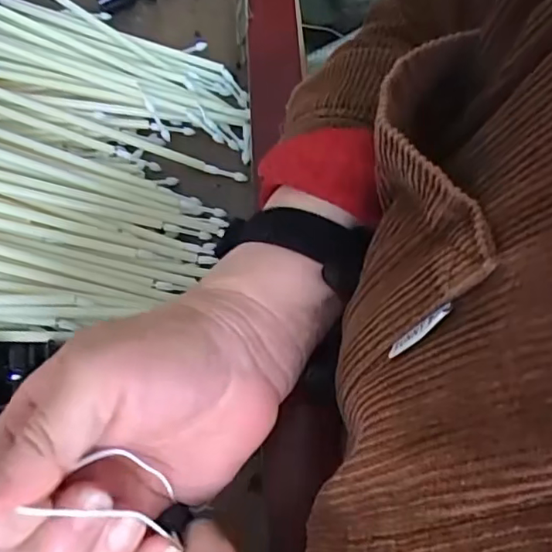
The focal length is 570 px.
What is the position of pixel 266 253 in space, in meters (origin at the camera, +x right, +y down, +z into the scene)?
(-0.004, -0.009, 0.234)

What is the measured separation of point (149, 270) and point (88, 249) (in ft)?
0.122

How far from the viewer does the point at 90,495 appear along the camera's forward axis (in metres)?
0.185

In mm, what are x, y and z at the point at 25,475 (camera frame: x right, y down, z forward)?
(-77, 61, 175)

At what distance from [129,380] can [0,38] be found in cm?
31.8

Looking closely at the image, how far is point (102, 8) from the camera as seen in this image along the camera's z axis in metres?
0.455

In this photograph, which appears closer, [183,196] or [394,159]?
[394,159]

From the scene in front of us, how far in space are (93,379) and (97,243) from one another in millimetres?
168

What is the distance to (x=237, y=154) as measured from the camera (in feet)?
1.288

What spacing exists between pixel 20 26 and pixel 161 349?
32.3cm

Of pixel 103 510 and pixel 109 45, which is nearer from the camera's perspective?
pixel 103 510

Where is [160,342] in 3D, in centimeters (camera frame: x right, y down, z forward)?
(-4.0, 2.3, 19.5)

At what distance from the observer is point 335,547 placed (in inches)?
7.26

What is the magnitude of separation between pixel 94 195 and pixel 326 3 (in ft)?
1.843

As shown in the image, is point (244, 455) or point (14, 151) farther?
point (14, 151)

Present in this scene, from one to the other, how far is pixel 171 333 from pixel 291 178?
9.0 cm

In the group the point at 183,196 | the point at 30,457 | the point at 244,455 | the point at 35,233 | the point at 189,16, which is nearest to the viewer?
the point at 30,457

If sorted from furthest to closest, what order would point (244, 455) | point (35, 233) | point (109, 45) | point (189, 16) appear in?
1. point (189, 16)
2. point (109, 45)
3. point (35, 233)
4. point (244, 455)

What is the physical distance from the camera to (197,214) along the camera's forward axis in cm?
36.5

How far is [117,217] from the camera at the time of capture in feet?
1.136

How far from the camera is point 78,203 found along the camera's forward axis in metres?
0.340

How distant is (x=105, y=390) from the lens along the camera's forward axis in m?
0.184

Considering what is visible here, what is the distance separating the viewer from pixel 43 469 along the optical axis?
0.177m
